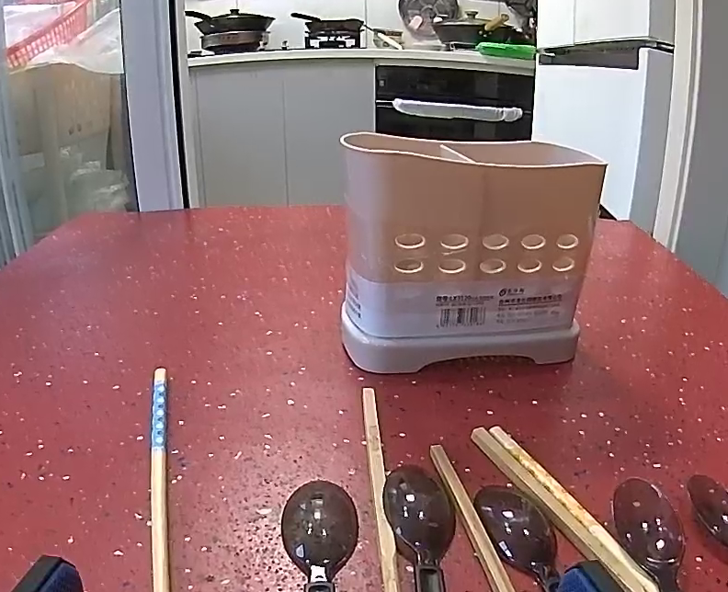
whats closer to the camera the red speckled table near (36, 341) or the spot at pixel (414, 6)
The red speckled table near (36, 341)
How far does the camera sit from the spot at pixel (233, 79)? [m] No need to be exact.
Approx. 2.06 m
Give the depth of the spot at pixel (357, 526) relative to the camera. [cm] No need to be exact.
Approx. 23 cm
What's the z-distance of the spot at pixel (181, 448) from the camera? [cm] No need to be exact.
Approx. 27 cm
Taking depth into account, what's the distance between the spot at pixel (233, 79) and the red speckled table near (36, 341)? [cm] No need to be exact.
Approx. 192 cm
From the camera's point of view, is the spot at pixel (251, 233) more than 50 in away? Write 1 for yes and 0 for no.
0
